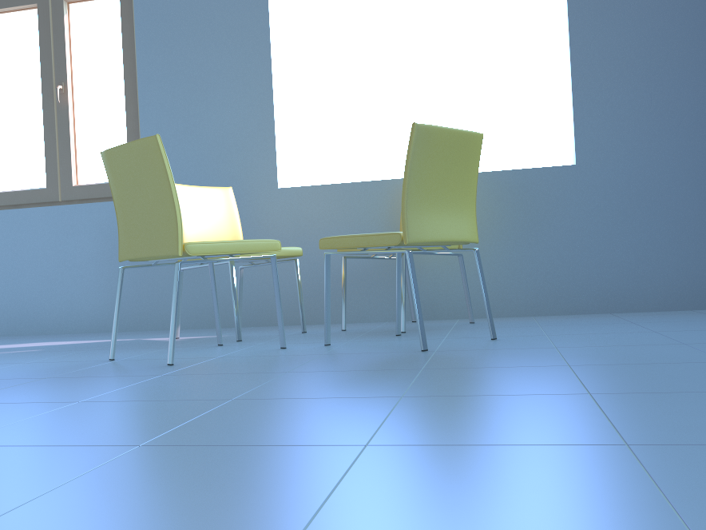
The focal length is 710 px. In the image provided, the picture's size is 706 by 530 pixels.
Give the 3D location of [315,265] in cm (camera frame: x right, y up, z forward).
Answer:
(-19, 0, 362)

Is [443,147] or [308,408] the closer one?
[308,408]

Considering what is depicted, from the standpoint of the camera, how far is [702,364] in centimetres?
161

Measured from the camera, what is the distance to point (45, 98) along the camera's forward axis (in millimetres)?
3994

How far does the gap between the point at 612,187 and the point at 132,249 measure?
2218 mm

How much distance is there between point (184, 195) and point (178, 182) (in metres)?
0.62

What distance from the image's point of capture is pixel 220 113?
373 cm

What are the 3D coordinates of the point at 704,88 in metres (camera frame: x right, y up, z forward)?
(1.61, 0.81, 3.26)

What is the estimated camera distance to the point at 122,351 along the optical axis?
2689 millimetres

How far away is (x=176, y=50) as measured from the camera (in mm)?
3780

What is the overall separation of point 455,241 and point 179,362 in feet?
3.16

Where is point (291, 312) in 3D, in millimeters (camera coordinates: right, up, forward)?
(-319, -247, 3650)

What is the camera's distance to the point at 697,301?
10.7ft

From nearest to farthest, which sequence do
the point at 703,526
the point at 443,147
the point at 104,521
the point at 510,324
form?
1. the point at 703,526
2. the point at 104,521
3. the point at 443,147
4. the point at 510,324

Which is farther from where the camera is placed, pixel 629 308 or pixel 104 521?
pixel 629 308

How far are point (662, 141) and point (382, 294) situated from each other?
150 cm

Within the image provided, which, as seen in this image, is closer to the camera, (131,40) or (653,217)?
(653,217)

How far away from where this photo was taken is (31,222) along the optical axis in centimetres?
395

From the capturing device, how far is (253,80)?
3.69 m

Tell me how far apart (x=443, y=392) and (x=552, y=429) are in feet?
1.28

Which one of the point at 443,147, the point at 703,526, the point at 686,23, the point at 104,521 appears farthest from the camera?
the point at 686,23

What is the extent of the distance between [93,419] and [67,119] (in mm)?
3077

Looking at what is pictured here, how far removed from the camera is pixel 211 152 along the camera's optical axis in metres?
3.74
